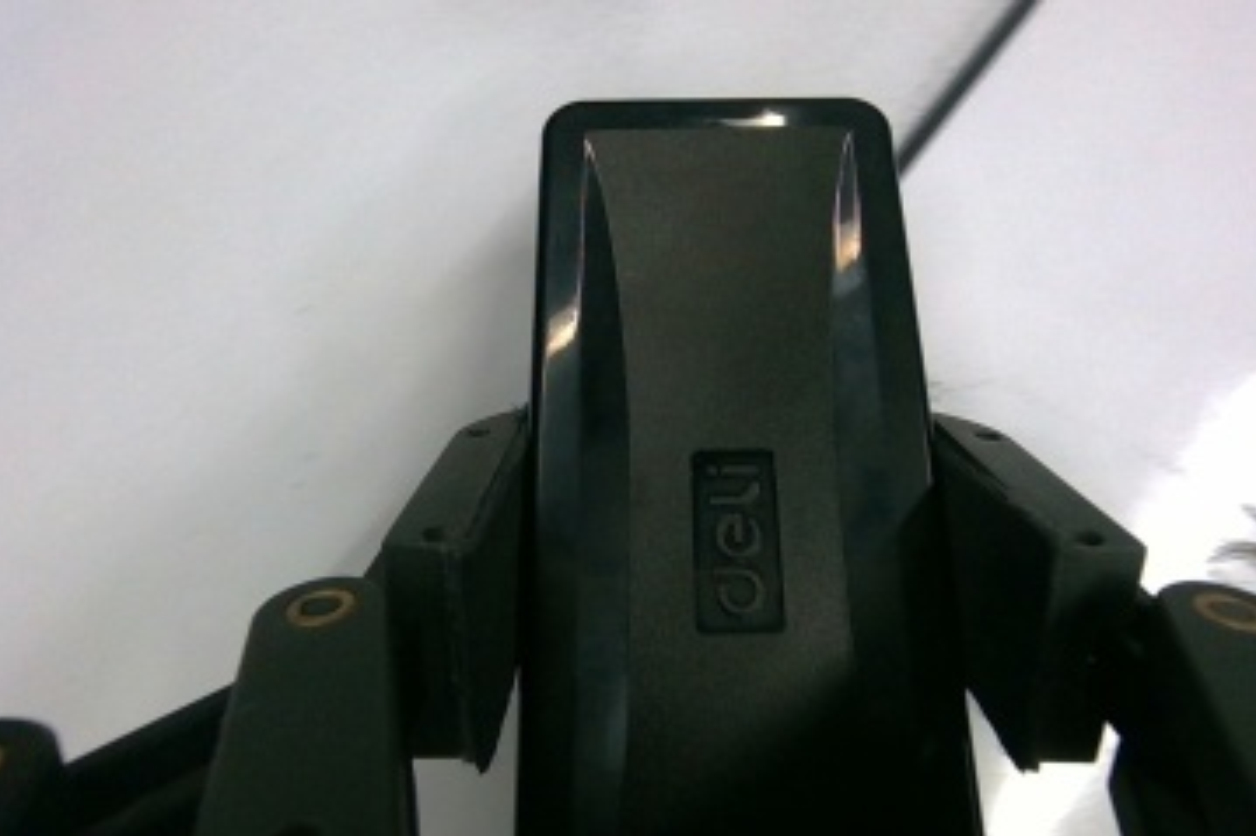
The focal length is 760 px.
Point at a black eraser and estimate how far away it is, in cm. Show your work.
Location: (729, 473)
Edges: (535, 471), (924, 466)
Size in the image = √((924 - 535)² + (471 - 466)²) = 389 px
Actual size ≈ 4.1 cm
Distance from the camera = focal length × actual size / size in the image = 760 × 4.1 / 389 = 8.0 cm
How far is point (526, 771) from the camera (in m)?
0.07
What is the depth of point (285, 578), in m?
0.12
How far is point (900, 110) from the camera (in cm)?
14.5
